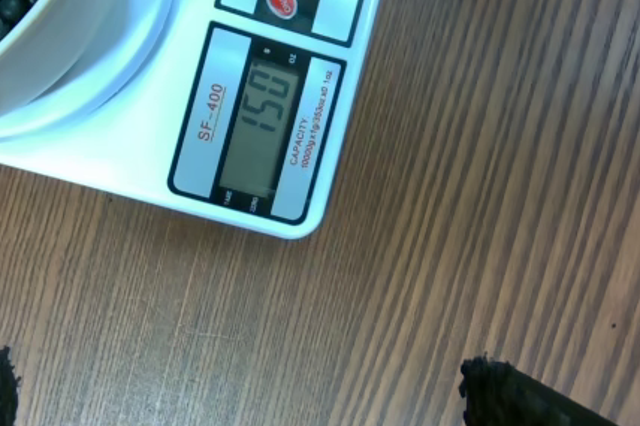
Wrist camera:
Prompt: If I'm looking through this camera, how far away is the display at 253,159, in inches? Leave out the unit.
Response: 7.4

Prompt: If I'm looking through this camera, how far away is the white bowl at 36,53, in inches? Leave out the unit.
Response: 4.6

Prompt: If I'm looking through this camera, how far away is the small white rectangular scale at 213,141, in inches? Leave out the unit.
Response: 7.4

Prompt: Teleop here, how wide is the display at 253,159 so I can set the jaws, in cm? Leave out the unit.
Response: 2.0

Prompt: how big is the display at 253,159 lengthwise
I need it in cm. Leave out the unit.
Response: 5.1

